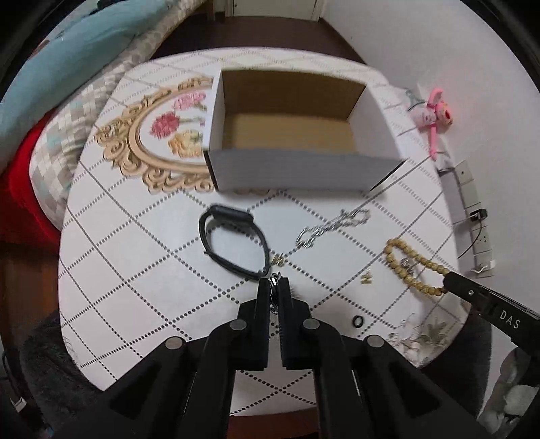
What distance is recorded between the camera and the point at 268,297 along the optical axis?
10.5 centimetres

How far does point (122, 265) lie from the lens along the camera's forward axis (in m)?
0.174

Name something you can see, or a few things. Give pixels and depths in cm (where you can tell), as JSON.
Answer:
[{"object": "open cardboard box", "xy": [297, 135], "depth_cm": 23.4}, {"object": "black band", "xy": [233, 240]}, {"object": "white table", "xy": [142, 270], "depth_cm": 17.7}]

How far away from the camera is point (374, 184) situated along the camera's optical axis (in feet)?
0.682

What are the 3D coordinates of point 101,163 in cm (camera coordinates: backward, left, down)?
(-20.0, 23.1, -8.9)

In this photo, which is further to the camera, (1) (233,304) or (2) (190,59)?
(2) (190,59)

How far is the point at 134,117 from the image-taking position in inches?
8.83

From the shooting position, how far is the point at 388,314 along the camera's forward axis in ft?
0.627

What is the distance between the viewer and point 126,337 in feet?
0.508

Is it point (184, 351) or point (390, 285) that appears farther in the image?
point (390, 285)

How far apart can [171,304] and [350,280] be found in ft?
0.587

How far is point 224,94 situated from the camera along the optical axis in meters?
0.204

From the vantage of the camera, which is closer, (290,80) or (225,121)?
(290,80)

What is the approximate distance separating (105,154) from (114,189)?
6.9cm

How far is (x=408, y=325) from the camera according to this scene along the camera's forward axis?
0.621 feet

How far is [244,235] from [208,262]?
0.043m

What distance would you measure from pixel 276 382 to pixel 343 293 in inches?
4.42

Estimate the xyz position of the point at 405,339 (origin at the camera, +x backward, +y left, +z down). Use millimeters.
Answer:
(-184, -160, 132)
